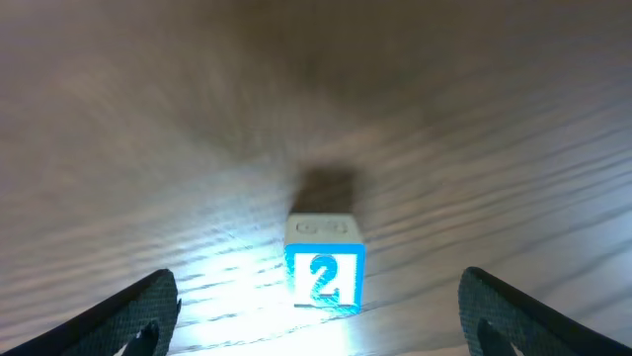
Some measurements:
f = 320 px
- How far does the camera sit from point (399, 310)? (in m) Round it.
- 0.15 m
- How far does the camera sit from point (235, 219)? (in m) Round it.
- 0.14 m
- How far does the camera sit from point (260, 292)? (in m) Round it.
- 0.15 m
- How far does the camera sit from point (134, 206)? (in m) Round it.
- 0.14 m
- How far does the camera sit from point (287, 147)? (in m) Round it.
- 0.13 m
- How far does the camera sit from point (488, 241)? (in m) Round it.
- 0.15 m
